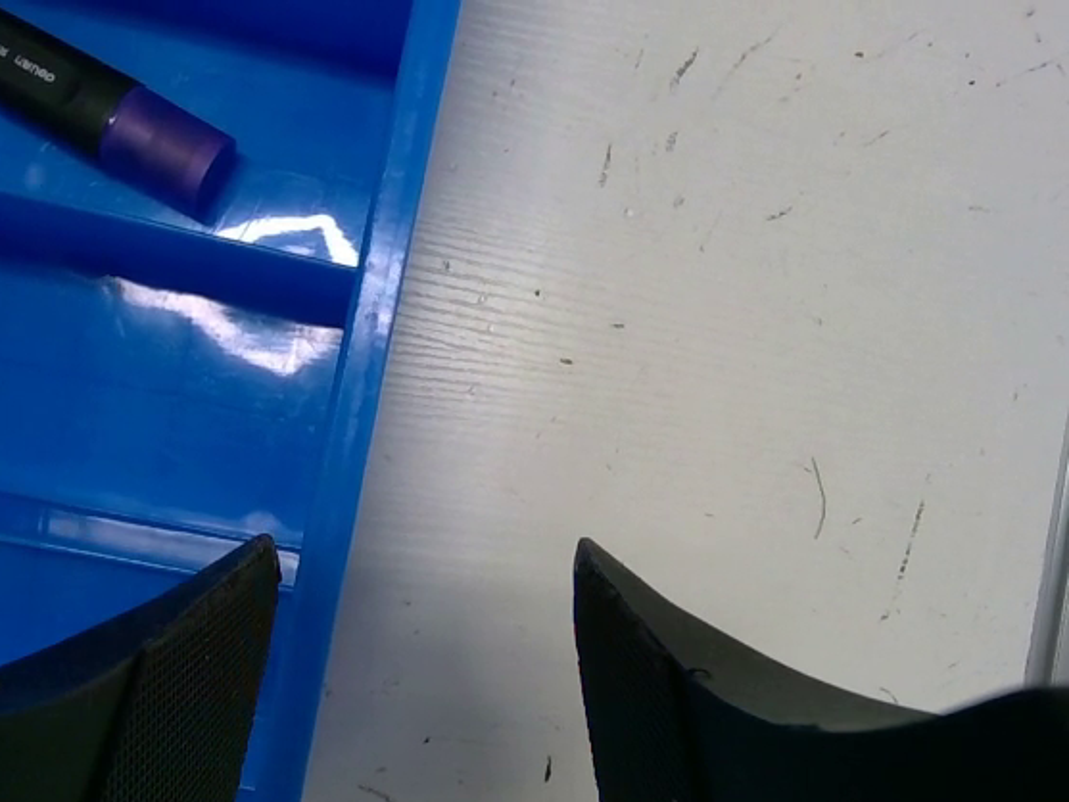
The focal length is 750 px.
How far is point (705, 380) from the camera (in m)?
0.260
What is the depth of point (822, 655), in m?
0.267
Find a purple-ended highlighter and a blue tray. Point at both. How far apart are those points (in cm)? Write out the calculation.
Purple-ended highlighter: pixel (154, 144), depth ≈ 22.1 cm
Blue tray: pixel (102, 388), depth ≈ 23.8 cm
Gap across the image ≈ 7.4 cm
Depth gap = 23.8 - 22.1 = 1.7 cm
Distance = sqrt(gap across the image^2 + depth gap^2) = sqrt(7.4^2 + 1.7^2) = 7.6 cm
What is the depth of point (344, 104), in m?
0.241
